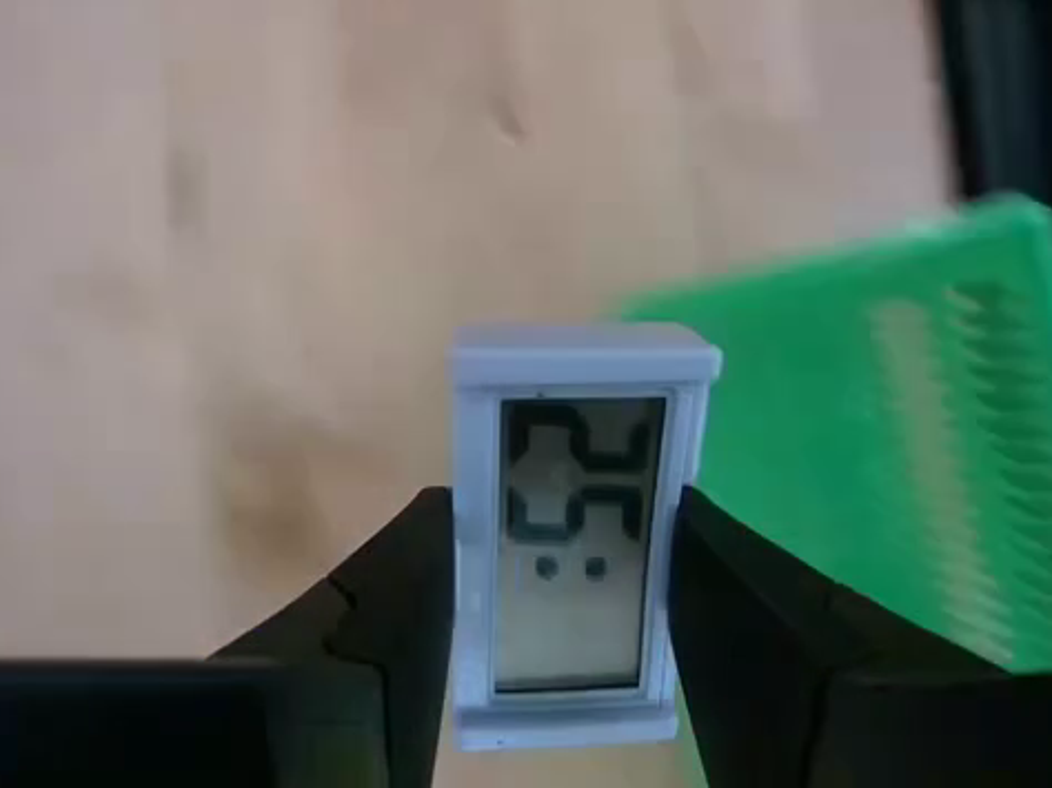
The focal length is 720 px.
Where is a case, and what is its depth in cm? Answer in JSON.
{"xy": [469, 589], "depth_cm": 10.0}
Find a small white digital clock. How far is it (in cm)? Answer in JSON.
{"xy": [580, 522], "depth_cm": 10.0}
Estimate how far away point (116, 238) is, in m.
0.18
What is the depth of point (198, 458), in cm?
18.4
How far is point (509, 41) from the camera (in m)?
0.20
